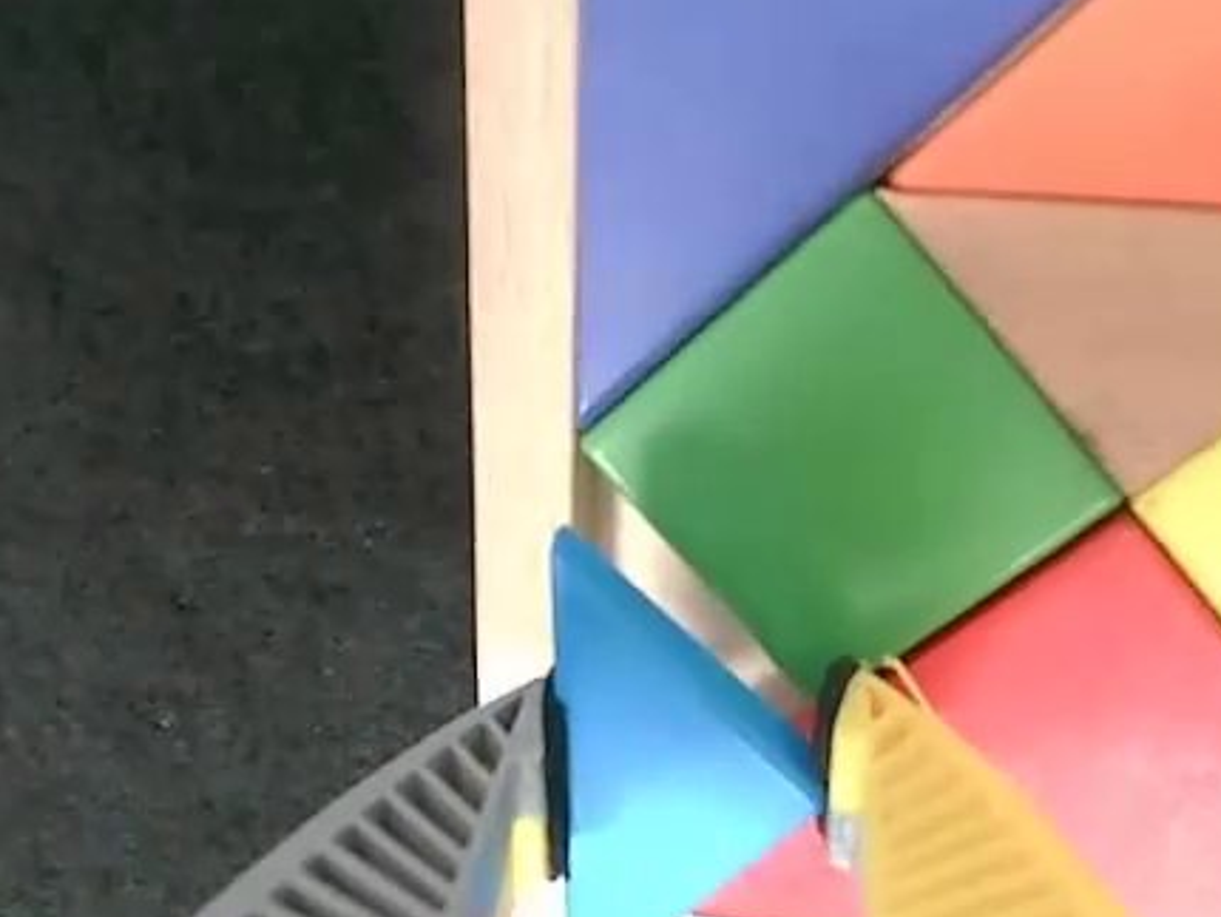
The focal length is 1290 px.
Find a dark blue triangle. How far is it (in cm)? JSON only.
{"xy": [813, 63], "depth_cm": 10.9}
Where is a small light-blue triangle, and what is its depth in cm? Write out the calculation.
Position in the image: (657, 770)
Opposite edges: (560, 763), (816, 763)
Size in pixels = 816 - 560 = 256 px
Real size ≈ 2.3 cm
Depth = focal length × real size / size in pixels = 1290 × 2.3 / 256 = 11.6 cm
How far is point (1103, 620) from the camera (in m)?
0.118
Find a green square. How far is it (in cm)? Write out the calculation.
Position in the image: (858, 444)
Opposite edges: (723, 314), (974, 607)
Size in pixels = √((974 - 723)² + (607 - 314)²) = 386 px
Real size ≈ 3.6 cm
Depth = focal length × real size / size in pixels = 1290 × 3.6 / 386 = 12.0 cm
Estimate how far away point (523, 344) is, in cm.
12.3
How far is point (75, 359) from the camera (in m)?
0.136
